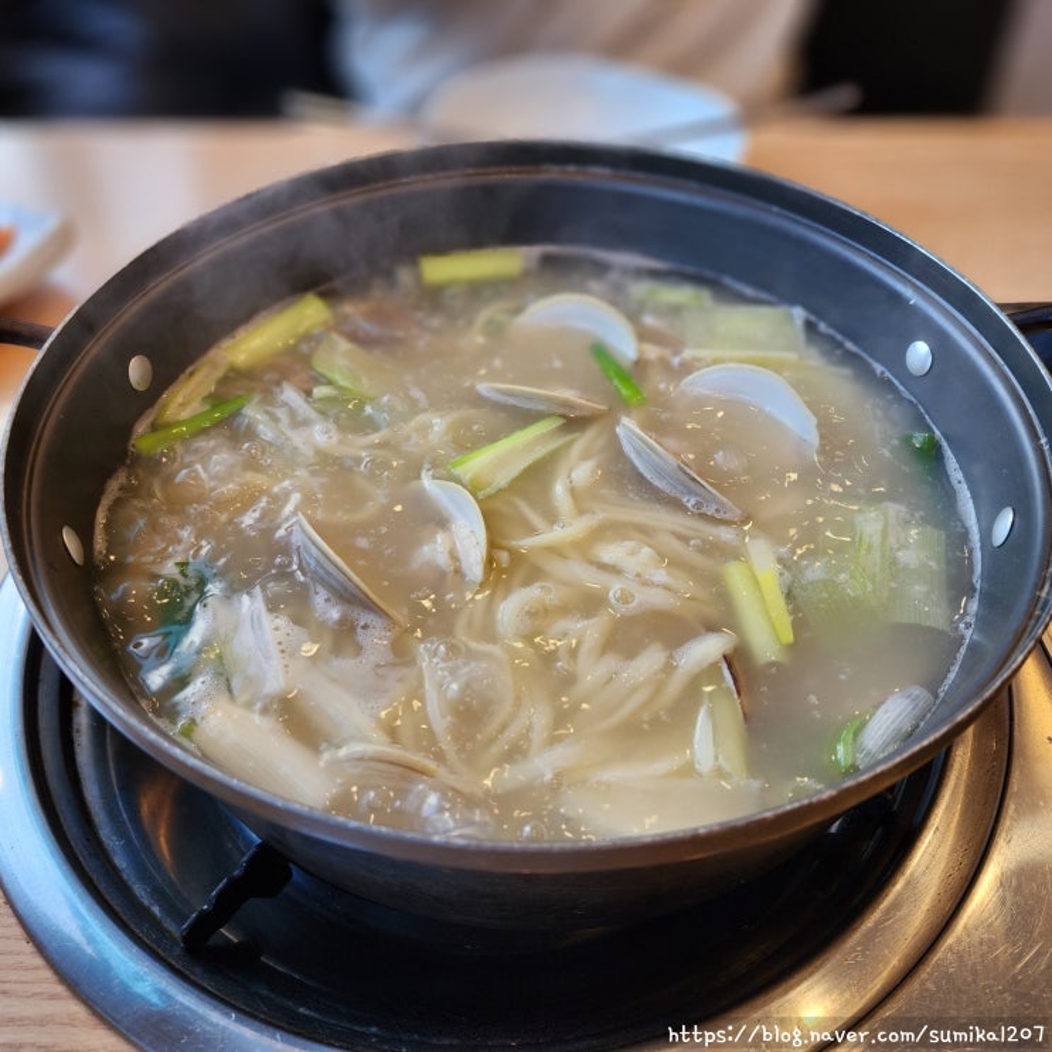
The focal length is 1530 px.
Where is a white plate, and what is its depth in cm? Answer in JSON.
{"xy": [578, 105], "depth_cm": 73.0}
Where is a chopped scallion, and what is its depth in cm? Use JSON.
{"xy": [507, 456], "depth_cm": 46.8}
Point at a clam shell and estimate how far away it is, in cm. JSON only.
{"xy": [756, 395], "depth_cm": 48.6}
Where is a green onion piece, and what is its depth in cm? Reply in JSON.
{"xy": [744, 329], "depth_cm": 50.9}
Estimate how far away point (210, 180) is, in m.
0.682
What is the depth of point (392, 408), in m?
0.491
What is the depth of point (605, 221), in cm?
52.1
